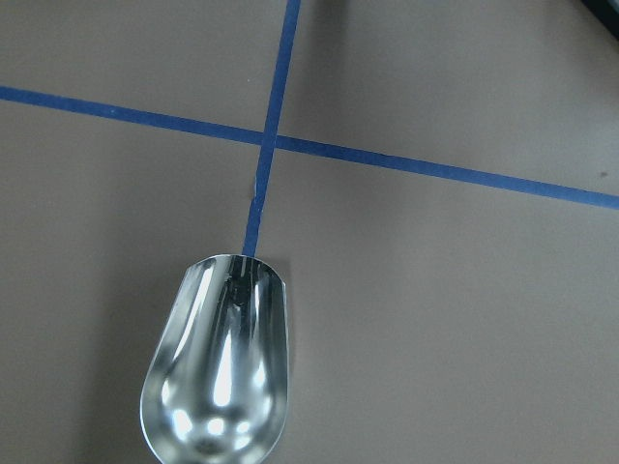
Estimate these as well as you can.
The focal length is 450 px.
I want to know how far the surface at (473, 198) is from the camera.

I'd estimate 0.343 m.

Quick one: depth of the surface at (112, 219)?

It's roughly 0.334 m from the lens.

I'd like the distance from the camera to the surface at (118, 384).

Roughly 0.334 m.

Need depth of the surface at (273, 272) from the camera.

It's 0.331 m away.

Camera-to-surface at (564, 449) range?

Around 0.344 m.

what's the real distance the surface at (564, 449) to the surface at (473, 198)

Roughly 0.207 m in a straight line.

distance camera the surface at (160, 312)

The camera is 0.335 m from the surface at (160, 312).

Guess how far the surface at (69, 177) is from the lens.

Its depth is about 0.333 m.

